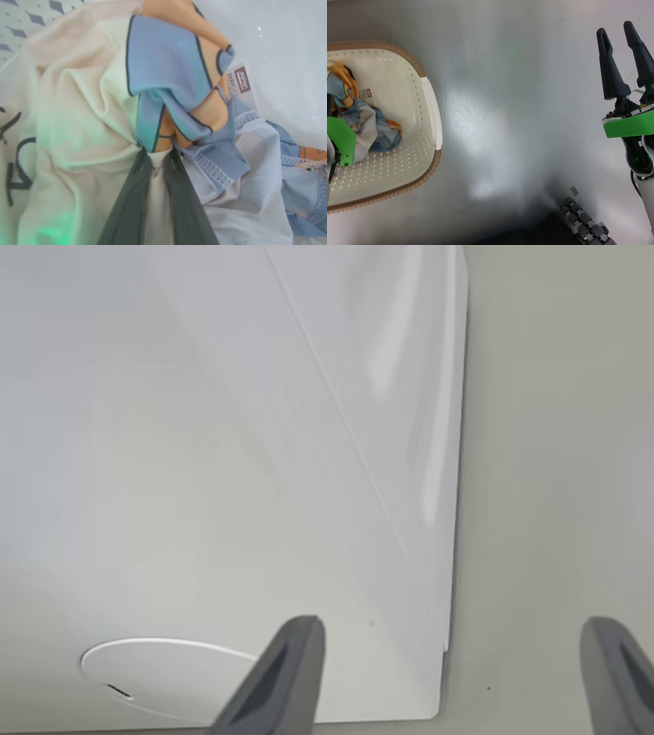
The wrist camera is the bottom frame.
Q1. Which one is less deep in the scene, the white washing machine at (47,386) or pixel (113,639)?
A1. The white washing machine at (47,386).

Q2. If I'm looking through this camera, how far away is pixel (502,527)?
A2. 15.8 in.

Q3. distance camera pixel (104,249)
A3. 5.3 in.

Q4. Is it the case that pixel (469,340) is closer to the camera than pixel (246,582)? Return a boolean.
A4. False

